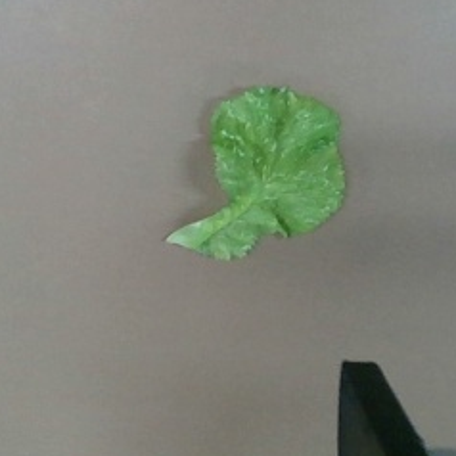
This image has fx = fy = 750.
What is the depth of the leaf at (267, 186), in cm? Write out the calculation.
Actual size ≈ 14.3 cm
Opposite edges: (241, 256), (301, 96)
Apparent size = √((301 − 241)² + (256 − 96)²) = 171 px
Distance = focal length × actual size ÷ apparent size = 750 × 14.3 ÷ 171 = 62.7 cm
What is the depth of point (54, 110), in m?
0.614
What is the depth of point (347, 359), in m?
0.646
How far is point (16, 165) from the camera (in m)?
0.618
